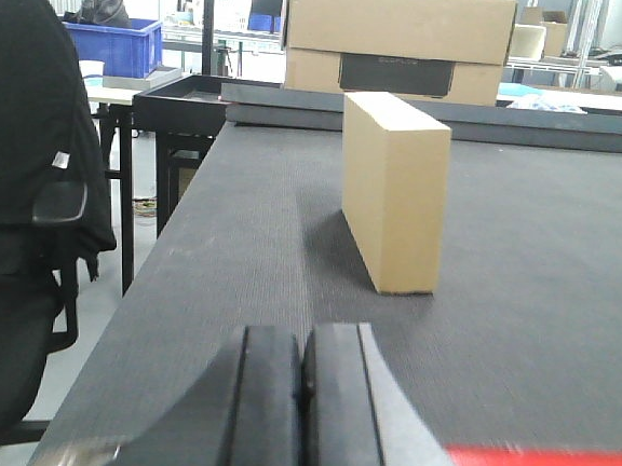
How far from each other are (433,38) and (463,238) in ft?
2.039

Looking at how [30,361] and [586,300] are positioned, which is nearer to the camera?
[586,300]

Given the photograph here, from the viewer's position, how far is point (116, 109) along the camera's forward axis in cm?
157.4

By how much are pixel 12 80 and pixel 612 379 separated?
1071 mm

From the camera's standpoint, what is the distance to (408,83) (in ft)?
3.676

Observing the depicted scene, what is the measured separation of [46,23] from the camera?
1.024 m

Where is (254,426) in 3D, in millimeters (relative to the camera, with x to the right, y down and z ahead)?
(-8, 28, 79)

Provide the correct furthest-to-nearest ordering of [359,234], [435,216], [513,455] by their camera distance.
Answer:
[359,234]
[435,216]
[513,455]

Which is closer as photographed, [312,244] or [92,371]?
[92,371]

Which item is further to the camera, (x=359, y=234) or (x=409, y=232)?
(x=359, y=234)

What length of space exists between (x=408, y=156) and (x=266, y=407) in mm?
366

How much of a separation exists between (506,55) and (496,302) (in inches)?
31.72

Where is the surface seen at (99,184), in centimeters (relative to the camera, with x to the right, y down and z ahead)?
(-46.3, -10.6, 114.7)

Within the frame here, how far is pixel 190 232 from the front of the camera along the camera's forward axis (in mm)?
576

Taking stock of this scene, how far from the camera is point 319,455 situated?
0.246 feet

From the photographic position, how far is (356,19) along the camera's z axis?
1.050 meters

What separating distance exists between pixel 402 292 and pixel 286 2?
0.766 m

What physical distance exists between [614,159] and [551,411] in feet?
3.004

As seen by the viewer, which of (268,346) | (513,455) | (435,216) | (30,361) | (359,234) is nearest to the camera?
(268,346)

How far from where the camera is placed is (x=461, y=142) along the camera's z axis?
1116 millimetres

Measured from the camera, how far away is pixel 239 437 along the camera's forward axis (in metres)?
0.077

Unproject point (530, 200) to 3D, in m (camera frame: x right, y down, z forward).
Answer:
(0.320, -0.049, 0.782)

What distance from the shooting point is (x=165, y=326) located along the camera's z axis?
0.405 meters
